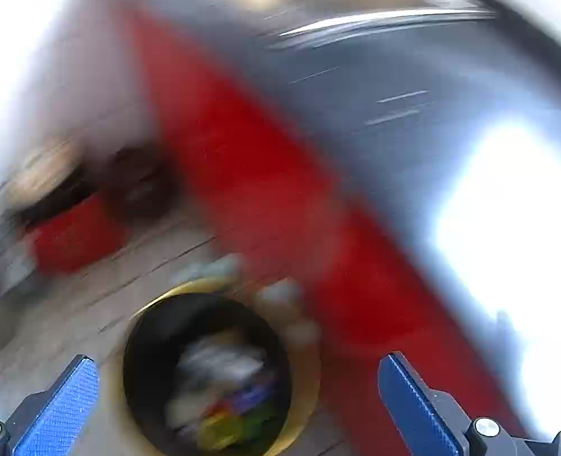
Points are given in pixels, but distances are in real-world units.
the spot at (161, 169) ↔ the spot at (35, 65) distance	20 inches
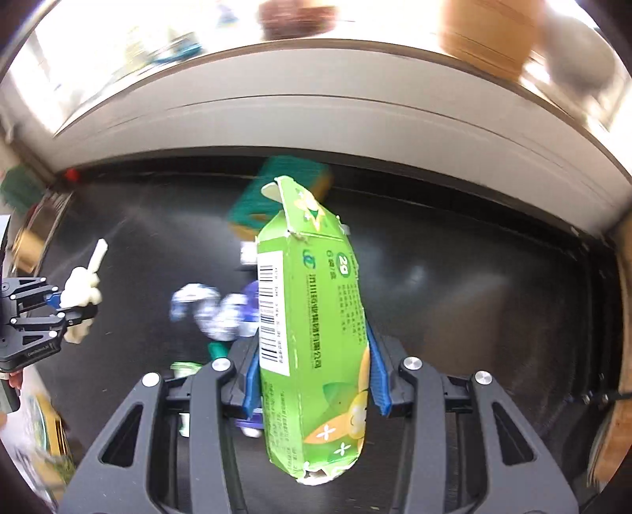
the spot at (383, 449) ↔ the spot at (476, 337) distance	7 inches
